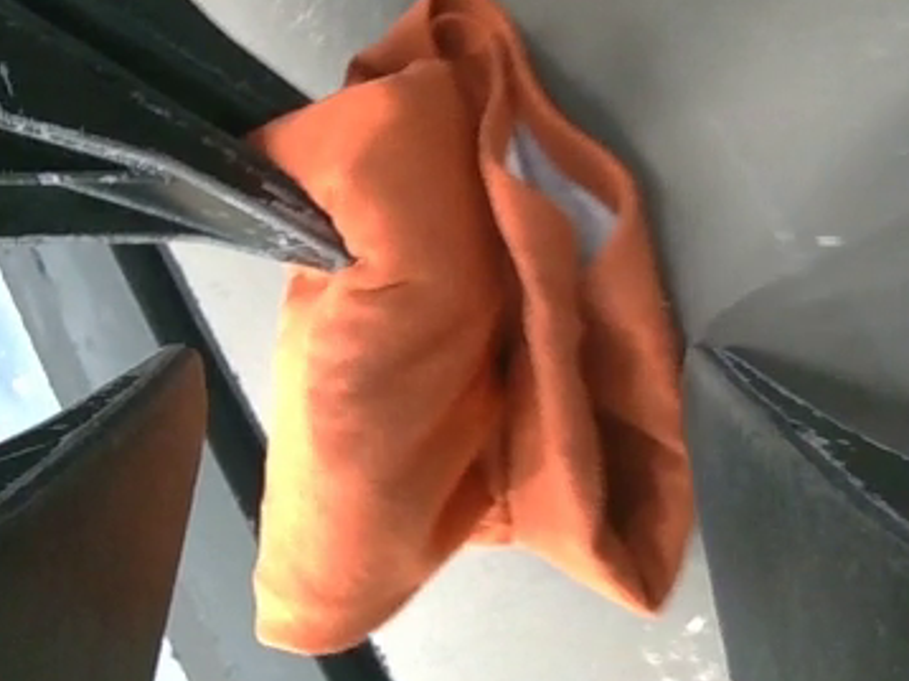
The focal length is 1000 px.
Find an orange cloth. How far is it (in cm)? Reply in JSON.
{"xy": [478, 379], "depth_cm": 16.0}
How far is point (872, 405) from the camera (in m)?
0.130
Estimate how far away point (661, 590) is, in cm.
15.6
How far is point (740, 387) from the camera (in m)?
0.126
